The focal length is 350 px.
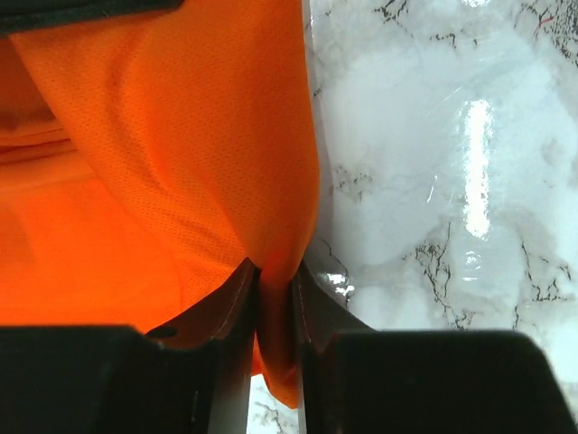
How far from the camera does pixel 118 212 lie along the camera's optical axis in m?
0.147

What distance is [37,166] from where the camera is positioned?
0.144 metres

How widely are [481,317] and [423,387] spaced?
5.41 inches

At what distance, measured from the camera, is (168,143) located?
0.124 meters

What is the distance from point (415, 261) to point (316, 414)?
0.333 ft

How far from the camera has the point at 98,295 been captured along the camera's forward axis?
161 millimetres

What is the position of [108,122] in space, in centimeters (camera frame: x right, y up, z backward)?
(-6.3, 3.4, -12.1)

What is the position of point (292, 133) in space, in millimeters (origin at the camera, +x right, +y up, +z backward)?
(0, 31, -123)

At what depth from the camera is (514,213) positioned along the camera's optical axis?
12.8 centimetres

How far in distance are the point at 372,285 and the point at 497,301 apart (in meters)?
0.050

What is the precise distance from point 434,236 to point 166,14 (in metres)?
0.122

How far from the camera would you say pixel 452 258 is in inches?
5.48

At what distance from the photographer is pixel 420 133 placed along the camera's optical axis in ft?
0.409

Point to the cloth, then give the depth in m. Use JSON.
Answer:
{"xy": [181, 163], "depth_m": 0.125}

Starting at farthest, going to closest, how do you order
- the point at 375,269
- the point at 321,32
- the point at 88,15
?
the point at 375,269 → the point at 321,32 → the point at 88,15

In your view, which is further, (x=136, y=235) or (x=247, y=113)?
(x=136, y=235)

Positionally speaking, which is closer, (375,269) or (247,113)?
(247,113)

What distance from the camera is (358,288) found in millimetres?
152
